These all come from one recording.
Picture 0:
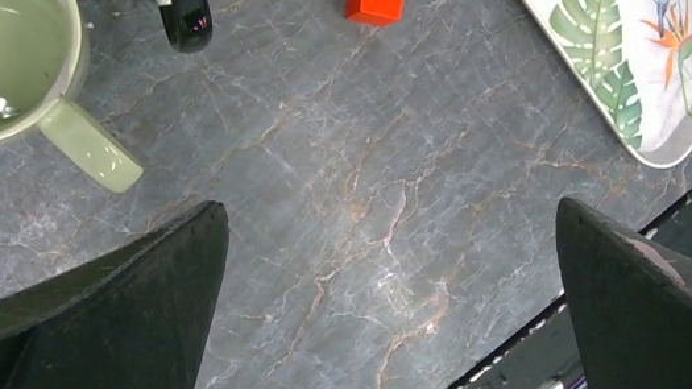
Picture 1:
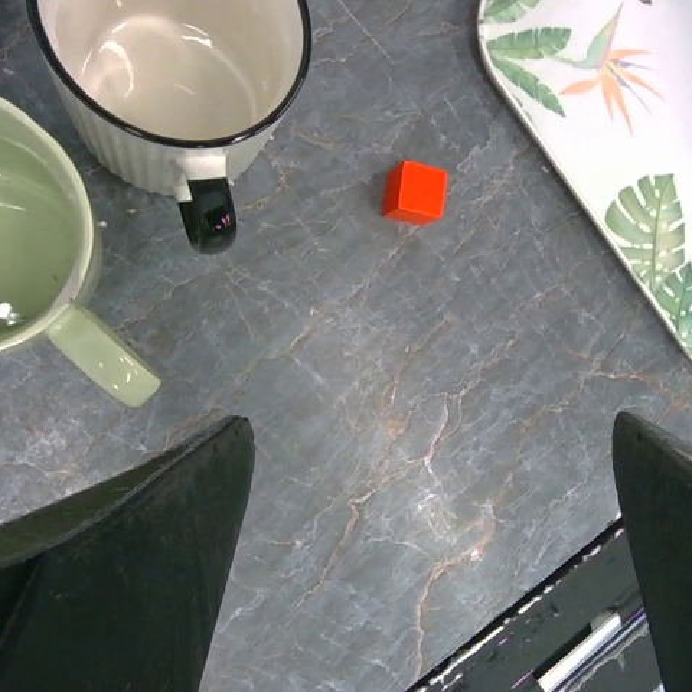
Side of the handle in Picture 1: left.
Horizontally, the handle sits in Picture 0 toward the left.
